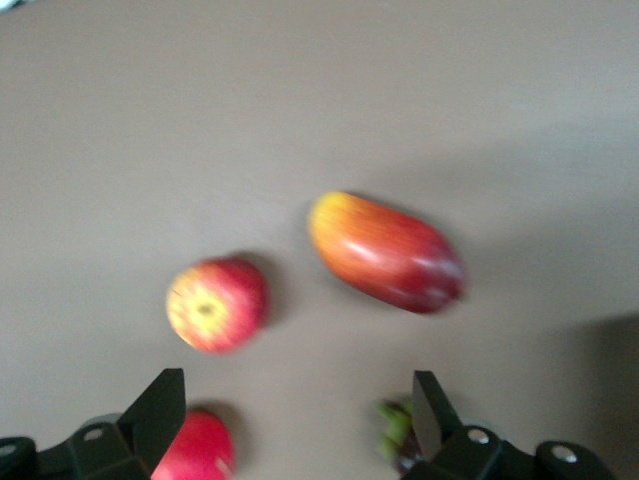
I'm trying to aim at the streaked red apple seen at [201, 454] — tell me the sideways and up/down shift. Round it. 8 centimetres to the left, 11 centimetres down
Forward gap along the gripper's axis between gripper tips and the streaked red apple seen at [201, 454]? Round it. around 12 centimetres
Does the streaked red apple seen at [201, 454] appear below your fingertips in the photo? yes
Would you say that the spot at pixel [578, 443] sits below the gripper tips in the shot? yes
